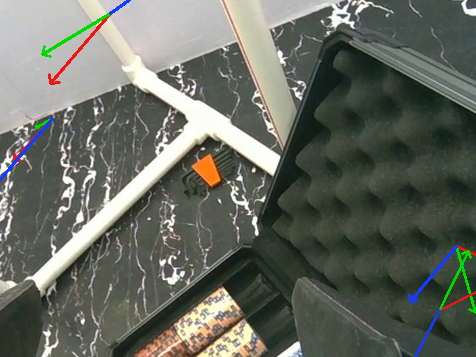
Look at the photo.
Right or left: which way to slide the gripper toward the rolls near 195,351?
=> Right.
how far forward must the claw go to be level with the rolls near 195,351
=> 4.9 in.
